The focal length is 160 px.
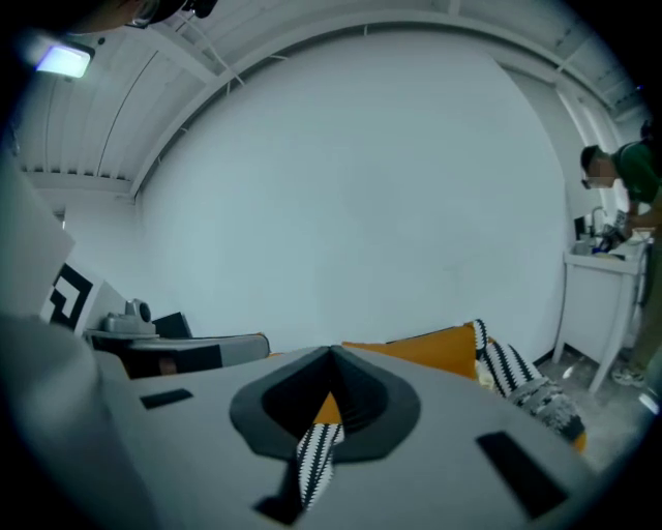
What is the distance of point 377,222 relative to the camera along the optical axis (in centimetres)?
62.0

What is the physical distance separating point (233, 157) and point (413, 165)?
1.05 meters

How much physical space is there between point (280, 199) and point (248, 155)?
41.3 cm

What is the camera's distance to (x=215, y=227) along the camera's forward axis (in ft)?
2.79

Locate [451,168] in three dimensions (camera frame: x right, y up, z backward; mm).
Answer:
(516, 442, -516)

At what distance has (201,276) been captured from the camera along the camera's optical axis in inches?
36.57

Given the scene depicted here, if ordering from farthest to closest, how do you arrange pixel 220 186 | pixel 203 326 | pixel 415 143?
pixel 203 326, pixel 220 186, pixel 415 143

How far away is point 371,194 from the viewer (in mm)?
611

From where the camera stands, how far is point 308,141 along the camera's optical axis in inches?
25.49

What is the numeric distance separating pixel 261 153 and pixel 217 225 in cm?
51.4

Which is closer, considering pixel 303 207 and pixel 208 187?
pixel 303 207

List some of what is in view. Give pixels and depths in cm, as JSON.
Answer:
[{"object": "orange cushion", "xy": [440, 349], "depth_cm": 45.0}]

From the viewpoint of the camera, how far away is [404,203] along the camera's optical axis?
23.02 inches

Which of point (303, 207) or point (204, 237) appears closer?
point (303, 207)

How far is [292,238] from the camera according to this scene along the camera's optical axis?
71.9 centimetres

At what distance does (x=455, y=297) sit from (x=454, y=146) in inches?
27.12

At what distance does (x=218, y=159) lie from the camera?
2.667 ft

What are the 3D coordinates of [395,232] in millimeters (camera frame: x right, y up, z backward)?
(256, 151, -608)
